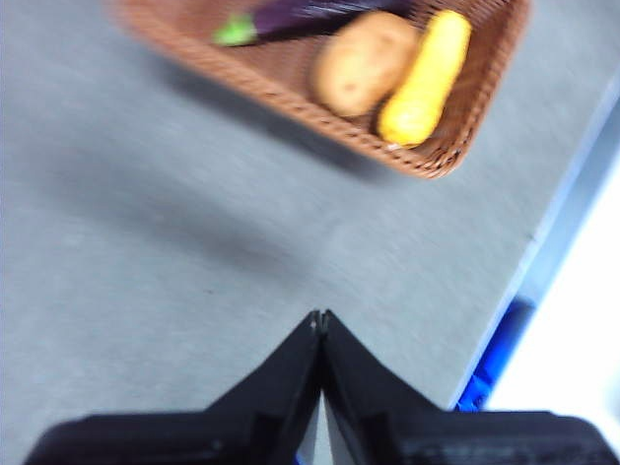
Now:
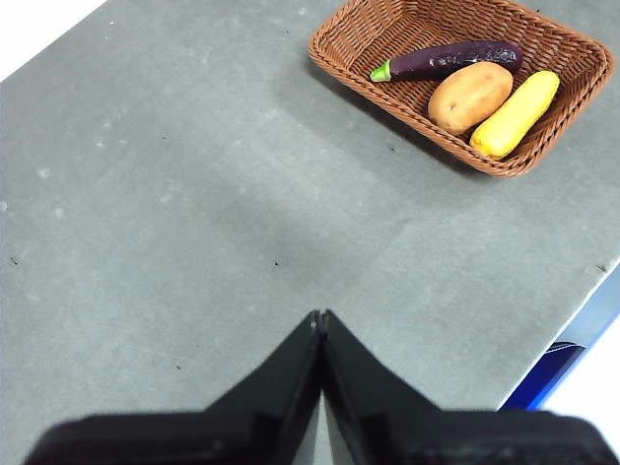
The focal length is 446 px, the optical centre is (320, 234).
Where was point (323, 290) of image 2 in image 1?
[263, 311]
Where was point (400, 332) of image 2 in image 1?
hidden
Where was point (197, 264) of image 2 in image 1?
[121, 309]
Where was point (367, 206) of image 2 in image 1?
[293, 214]
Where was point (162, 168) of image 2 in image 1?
[60, 209]
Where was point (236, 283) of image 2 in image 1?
[167, 322]
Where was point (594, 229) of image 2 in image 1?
[518, 199]
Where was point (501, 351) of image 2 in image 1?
[449, 339]
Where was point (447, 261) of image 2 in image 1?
[383, 258]
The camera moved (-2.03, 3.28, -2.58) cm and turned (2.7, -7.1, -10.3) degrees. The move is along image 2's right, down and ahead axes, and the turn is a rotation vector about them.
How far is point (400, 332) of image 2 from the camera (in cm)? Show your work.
Same point in image 1: hidden, so can't triangulate
Estimated depth ≈ 44.5 cm
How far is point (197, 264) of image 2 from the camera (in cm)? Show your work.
Same point in image 1: (121, 309)
Lens distortion: small
With the camera's turn undone = (121, 309) rotated by (-2.7, 7.1, 10.3) degrees = (171, 296)
Disparity in y = 296 - 264 = 32 px
Pixels from centre = 296 - 234 = 62 px
Depth = (focal length × move down - pixels from centre × move ahead) / disparity = (446 × 3.28 - 62 × (-2.58)) / 32 = (1462.88 - (-159.96)) / 32 = 1622.84 / 32 = 50.7 cm
